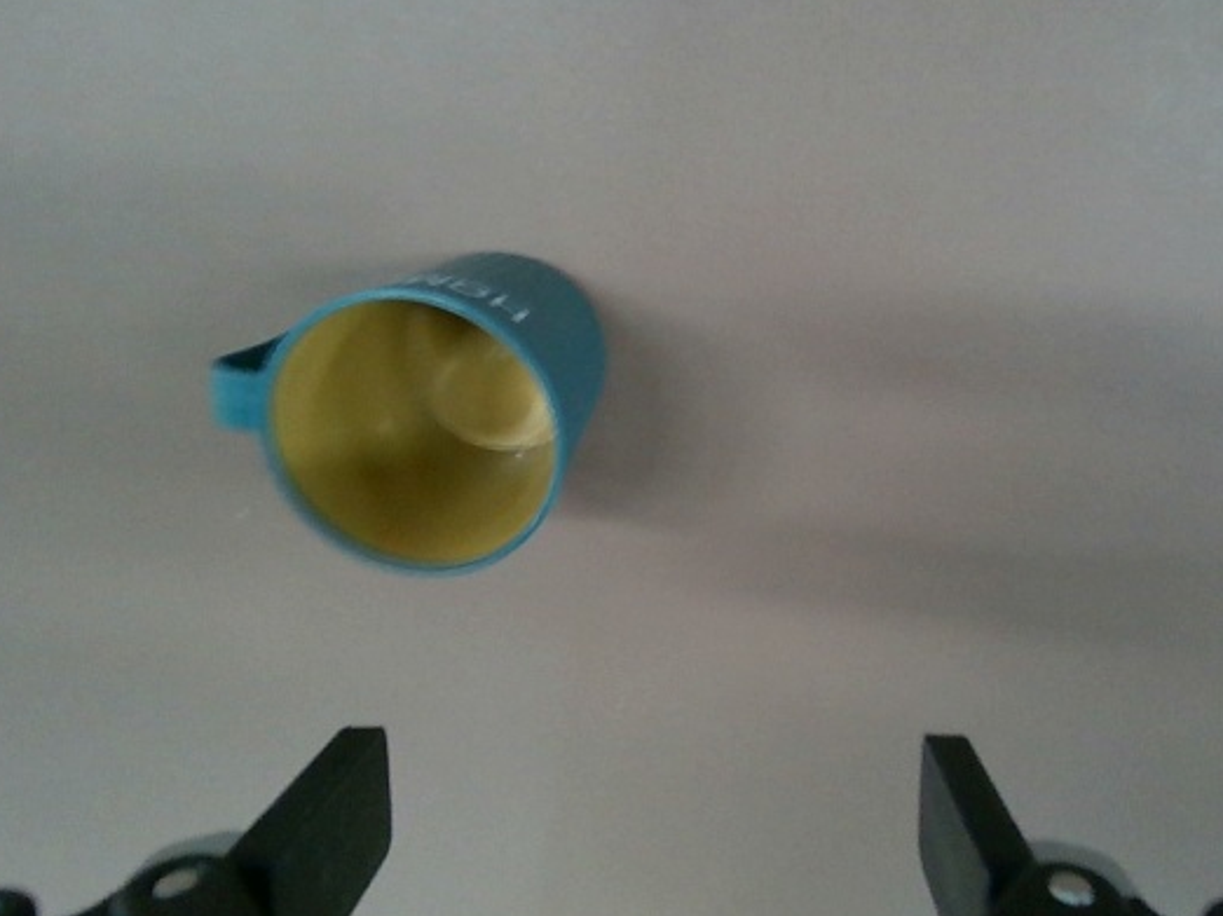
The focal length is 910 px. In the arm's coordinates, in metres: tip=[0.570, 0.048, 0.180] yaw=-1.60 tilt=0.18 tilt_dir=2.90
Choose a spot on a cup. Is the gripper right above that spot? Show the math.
Cup: pixel (427, 422)
Spot straight below the gripper: (706, 446)
Offset right in the image ≈ -0.101 m
Offset up in the image ≈ 0.010 m
Image right, in the arm's axes = (cos(yaw), sin(yaw)) = (cos(-1.60), sin(-1.60)) = (-0.029, -1.000)
Image up, in the arm's axes = (-sin(yaw), cos(yaw)) = (1.000, -0.029)
Move = offset right × image right + offset up × image up = -0.101 × (-0.029, -1.000) + 0.010 × (1.000, -0.029) = (0.013, 0.101) m
New position = tip + move = (0.570, 0.048) + (0.013, 0.101) = (0.583, 0.149) m
Distance to move = √(0.013² + 0.101²) = 0.102 m
Lined up (within 0.02 m)? 0.102 ≥ 0.02, so no
